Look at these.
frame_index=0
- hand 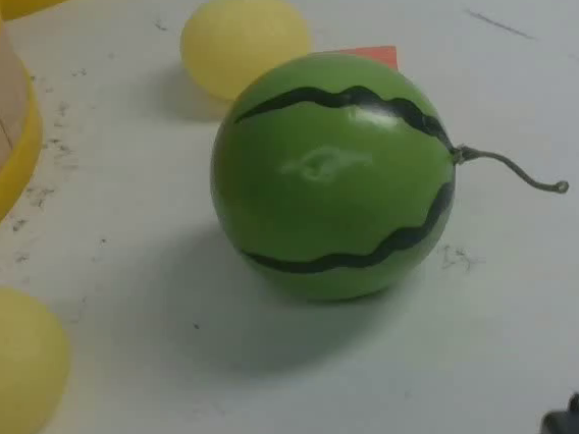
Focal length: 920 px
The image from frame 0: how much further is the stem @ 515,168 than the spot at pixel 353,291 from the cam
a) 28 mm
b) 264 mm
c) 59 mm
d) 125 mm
c) 59 mm
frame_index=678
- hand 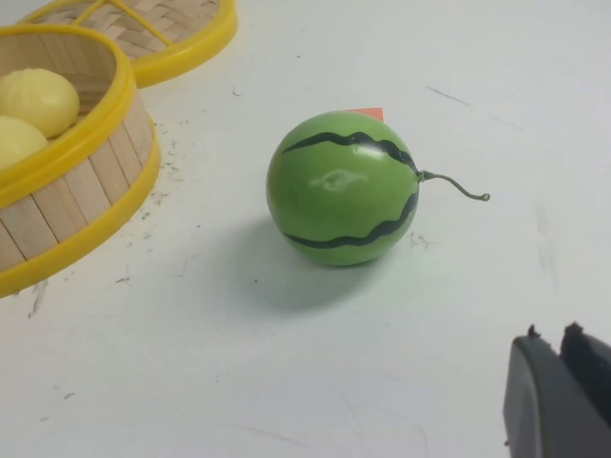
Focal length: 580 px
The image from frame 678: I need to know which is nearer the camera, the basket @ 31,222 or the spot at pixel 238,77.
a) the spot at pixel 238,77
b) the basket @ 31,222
b) the basket @ 31,222
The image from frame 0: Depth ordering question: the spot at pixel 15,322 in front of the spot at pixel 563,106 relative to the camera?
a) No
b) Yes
b) Yes
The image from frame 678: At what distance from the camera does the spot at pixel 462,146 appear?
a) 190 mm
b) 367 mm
b) 367 mm
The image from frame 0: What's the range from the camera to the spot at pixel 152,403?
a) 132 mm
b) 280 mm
b) 280 mm
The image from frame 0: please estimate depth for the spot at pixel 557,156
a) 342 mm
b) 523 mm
a) 342 mm
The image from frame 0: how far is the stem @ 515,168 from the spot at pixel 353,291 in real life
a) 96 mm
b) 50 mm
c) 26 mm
a) 96 mm
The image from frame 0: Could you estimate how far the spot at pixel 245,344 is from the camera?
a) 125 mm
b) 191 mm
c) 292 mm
c) 292 mm
